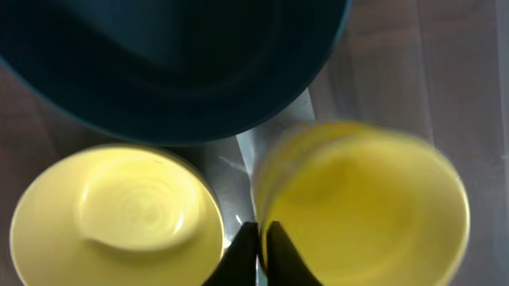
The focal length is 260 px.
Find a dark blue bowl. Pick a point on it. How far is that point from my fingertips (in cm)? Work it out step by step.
Where the fingertips would meet: pixel (254, 234), depth: about 9.5 cm
Dark blue bowl: pixel (176, 64), depth: about 18.4 cm
Ahead = object depth - fingertip depth = 18.4 - 9.5 = 8.9 cm
Right of the fingertips: about -5.6 cm
Down from the fingertips: about -9.0 cm
Straight-line distance = sqrt(ahead^2 + right^2 + down^2) = sqrt(8.9^2 + (-5.6)^2 + (-9.0)^2) = 13.8 cm
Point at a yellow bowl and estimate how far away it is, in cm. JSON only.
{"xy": [119, 214], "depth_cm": 19.6}
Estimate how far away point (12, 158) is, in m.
0.199
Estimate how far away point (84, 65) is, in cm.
14.8
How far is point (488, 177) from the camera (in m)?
0.279
